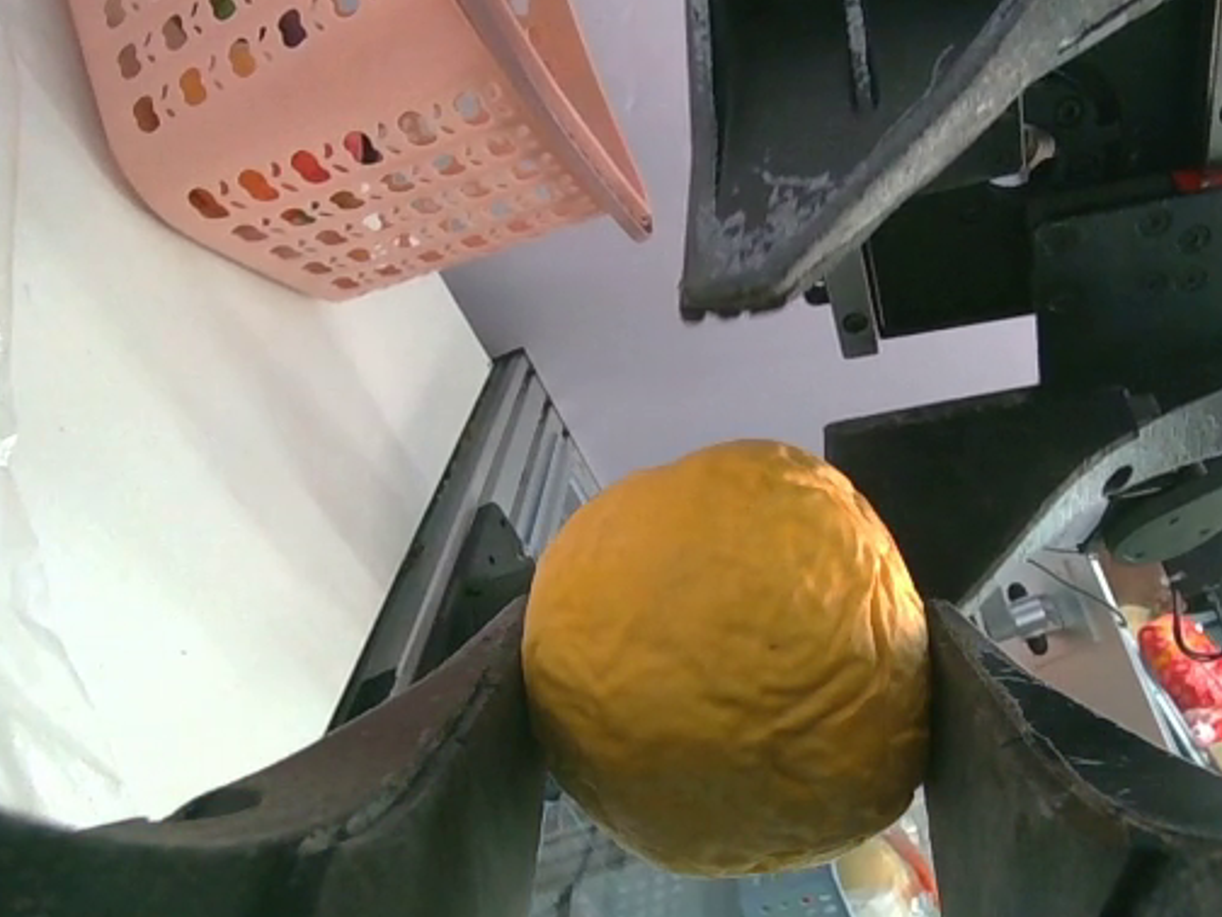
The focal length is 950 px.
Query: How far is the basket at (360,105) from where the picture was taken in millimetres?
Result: around 344 millimeters
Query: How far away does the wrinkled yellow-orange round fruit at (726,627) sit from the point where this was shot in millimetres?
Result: around 107 millimeters
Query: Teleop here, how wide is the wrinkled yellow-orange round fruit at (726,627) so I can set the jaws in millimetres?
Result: around 51 millimeters
